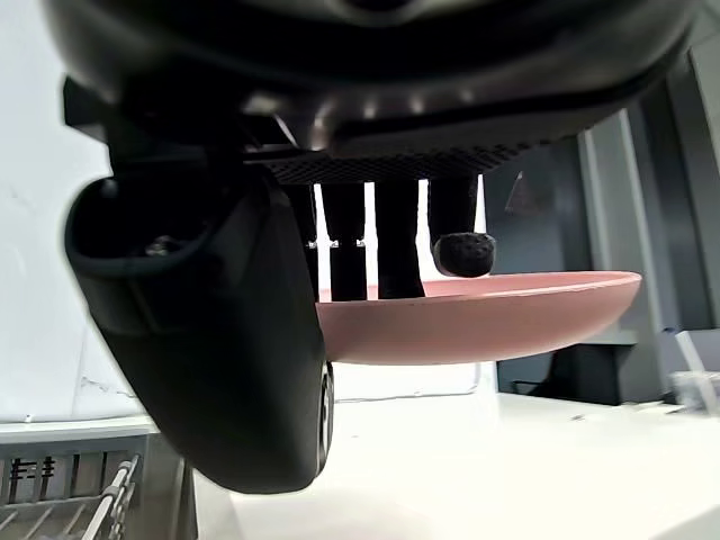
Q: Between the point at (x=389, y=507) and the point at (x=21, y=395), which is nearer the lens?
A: the point at (x=389, y=507)
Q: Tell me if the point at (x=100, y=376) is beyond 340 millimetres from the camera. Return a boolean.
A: true
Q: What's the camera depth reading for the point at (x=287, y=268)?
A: approx. 62 millimetres
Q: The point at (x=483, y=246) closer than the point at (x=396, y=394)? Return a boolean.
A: true
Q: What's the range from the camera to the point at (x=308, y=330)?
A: approx. 73 millimetres
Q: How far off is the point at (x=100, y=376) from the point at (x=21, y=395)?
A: approx. 97 millimetres
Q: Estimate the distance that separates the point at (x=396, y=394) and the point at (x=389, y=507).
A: approx. 536 millimetres
